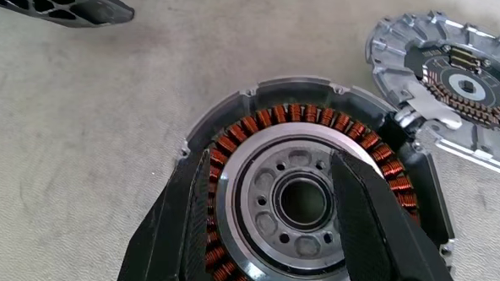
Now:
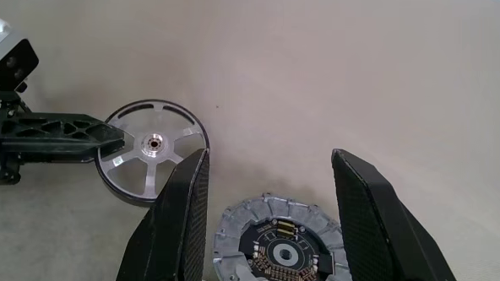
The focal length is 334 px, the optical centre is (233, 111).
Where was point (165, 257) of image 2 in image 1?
on the gripper
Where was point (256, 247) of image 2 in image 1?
[424, 71]
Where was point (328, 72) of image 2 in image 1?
out of view
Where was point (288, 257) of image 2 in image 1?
[471, 90]
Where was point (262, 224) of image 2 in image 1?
[428, 48]
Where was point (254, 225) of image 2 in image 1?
[418, 48]
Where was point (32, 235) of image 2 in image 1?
[124, 26]
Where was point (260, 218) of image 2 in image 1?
[429, 38]
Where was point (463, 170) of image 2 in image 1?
out of view
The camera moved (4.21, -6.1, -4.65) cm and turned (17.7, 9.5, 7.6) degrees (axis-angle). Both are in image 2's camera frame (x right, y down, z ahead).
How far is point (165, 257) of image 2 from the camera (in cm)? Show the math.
Match in image 1: it moves with the camera, so can't triangulate
Depth by eye ≈ 6.2 cm
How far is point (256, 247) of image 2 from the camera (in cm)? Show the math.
Match in image 1: (424, 71)
Lens distortion: small
Without the rotation = (424, 71) rotated by (-17.7, -9.5, -7.6) degrees = (357, 154)
Disparity in x = 357 - 256 = 101 px
Pixels from centre = 357 - 233 = 124 px
Depth = (focal length * move right - pixels from centre * move ahead) / disparity = (334 * 4.21 - 124 * (-4.65)) / 101 = (1406.14 - (-576.6)) / 101 = 1982.74 / 101 = 19.6 cm
